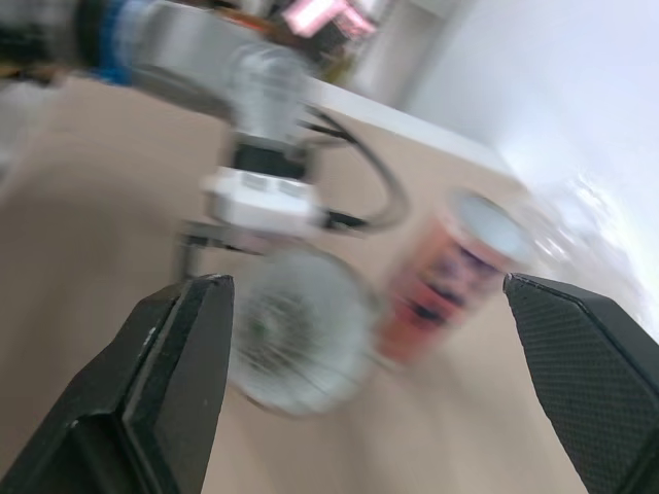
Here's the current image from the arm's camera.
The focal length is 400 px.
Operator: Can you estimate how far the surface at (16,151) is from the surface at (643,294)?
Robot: Approximately 76 cm
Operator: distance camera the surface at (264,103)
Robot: Approximately 24 cm
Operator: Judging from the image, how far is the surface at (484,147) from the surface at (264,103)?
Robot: Approximately 71 cm
